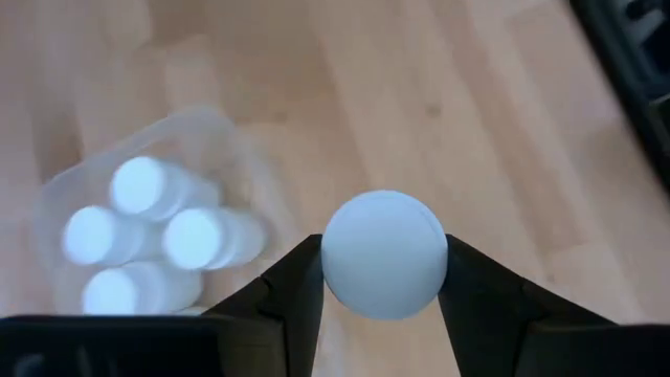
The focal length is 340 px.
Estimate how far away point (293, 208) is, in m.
0.27
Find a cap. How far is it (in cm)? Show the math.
Position in the image: (384, 247)
Endpoints: (384, 191), (384, 318)
Span in the image = 318 - 191 = 127 px
Real span ~ 3.5 cm
Depth = focal length * real span / span in the image = 340 * 3.5 / 127 = 9.4 cm
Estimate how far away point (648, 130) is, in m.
0.23
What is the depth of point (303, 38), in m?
0.29
